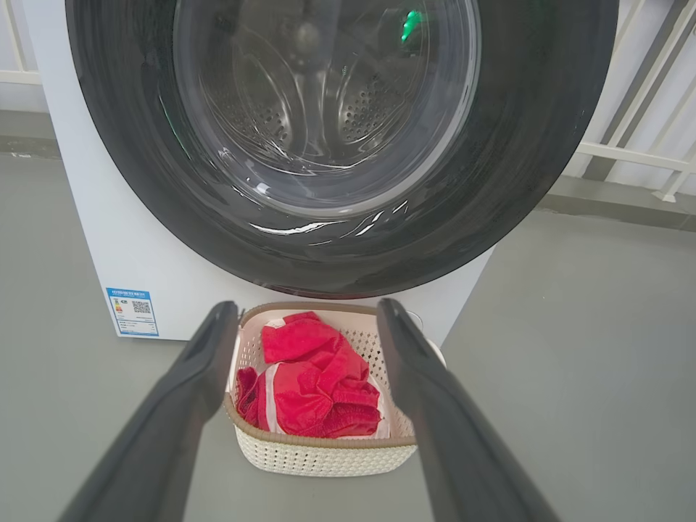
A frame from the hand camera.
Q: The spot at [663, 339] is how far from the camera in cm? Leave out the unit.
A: 87.7
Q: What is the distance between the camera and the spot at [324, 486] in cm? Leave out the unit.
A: 47.3
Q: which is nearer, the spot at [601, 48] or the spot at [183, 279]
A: spot at [601, 48]
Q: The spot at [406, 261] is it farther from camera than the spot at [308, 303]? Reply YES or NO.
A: NO
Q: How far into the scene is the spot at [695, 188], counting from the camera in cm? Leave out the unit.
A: 151.8
